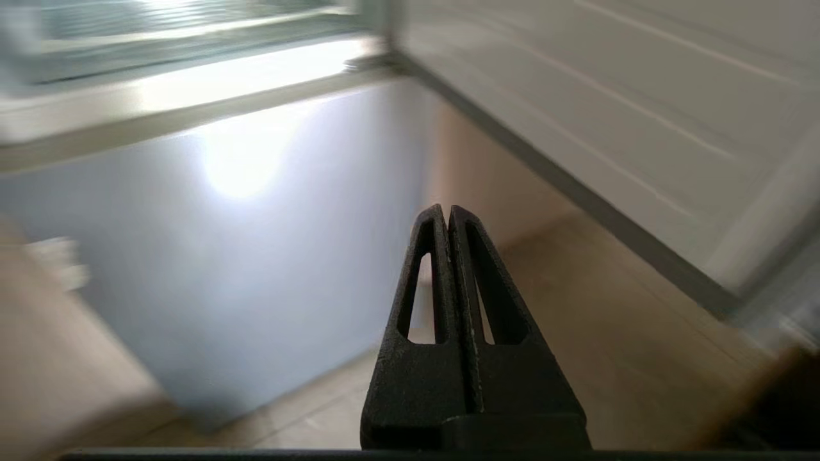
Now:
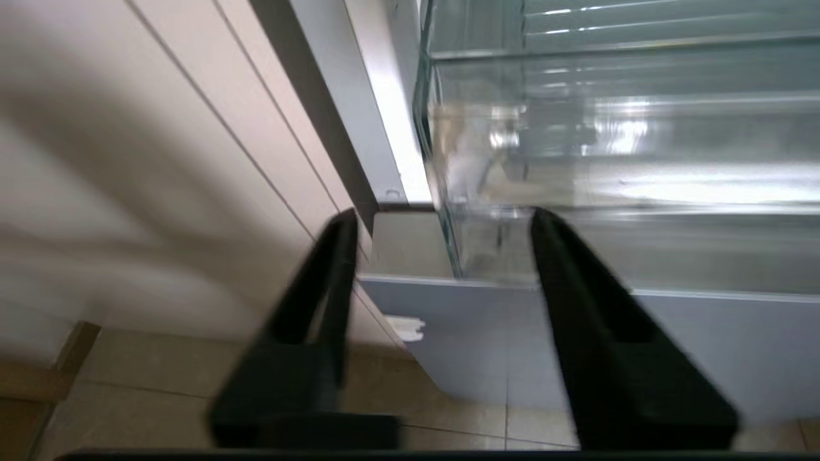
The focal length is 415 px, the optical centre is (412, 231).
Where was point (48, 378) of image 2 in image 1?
out of view
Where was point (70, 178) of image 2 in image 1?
out of view
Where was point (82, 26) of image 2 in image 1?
out of view
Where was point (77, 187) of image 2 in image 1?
out of view
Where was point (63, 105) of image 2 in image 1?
out of view
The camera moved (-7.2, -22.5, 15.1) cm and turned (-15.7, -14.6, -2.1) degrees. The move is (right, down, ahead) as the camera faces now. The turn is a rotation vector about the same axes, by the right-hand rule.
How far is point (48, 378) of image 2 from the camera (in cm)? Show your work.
In image 1: out of view, so can't triangulate
Estimated depth: about 112.0 cm
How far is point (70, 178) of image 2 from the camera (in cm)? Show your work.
In image 1: out of view, so can't triangulate
Estimated depth: about 42.1 cm
